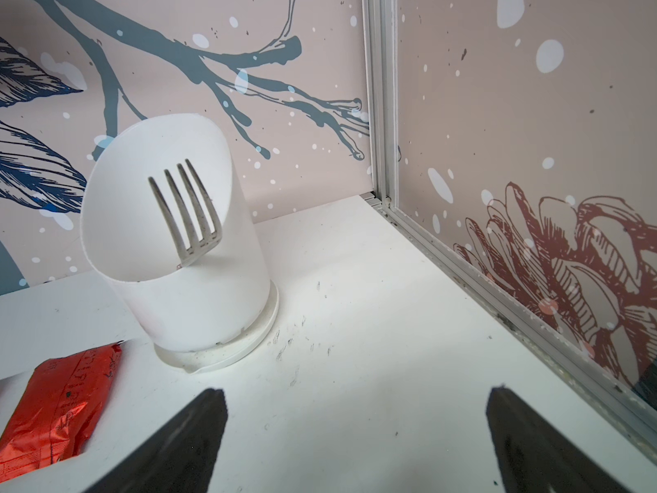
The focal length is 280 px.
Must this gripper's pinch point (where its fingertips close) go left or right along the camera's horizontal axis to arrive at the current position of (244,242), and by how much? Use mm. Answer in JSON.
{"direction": "left", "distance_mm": 75}

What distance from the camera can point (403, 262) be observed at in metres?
0.34

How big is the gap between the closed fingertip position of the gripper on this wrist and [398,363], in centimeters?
15.5

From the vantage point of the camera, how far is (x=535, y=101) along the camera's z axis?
23.8 cm

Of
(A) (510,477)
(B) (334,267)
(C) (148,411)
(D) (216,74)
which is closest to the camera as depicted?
(A) (510,477)

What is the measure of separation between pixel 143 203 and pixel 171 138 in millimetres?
61

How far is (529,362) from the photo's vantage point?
8.42 inches

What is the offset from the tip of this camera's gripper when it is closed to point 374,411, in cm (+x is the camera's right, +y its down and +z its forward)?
(2.6, 6.6, 11.1)

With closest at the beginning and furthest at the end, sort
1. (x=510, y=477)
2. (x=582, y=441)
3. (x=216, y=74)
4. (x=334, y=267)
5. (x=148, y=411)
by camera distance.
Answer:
1. (x=510, y=477)
2. (x=582, y=441)
3. (x=148, y=411)
4. (x=334, y=267)
5. (x=216, y=74)

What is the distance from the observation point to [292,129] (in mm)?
489

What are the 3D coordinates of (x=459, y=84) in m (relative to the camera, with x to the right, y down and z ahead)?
(0.158, -0.183, 0.317)

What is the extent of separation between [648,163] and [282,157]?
45.7 cm

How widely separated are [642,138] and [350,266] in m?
0.28

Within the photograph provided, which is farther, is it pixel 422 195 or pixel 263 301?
pixel 422 195

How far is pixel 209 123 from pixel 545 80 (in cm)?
29.3

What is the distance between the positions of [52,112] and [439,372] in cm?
54.3

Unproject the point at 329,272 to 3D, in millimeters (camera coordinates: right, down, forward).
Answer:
(4, 30, 342)

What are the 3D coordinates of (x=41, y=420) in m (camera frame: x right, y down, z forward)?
(-0.210, 0.119, 0.227)

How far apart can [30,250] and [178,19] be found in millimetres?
370

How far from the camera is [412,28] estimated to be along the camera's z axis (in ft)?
1.21

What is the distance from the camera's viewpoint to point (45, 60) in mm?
368

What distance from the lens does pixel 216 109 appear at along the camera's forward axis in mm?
444

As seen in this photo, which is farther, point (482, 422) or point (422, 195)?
point (422, 195)

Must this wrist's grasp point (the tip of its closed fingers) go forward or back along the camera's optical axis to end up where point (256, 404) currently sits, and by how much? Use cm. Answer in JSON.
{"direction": "forward", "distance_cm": 13.2}

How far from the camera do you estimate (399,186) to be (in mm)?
525

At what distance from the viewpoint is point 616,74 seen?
0.586 ft

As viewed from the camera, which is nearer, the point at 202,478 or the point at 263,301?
the point at 202,478
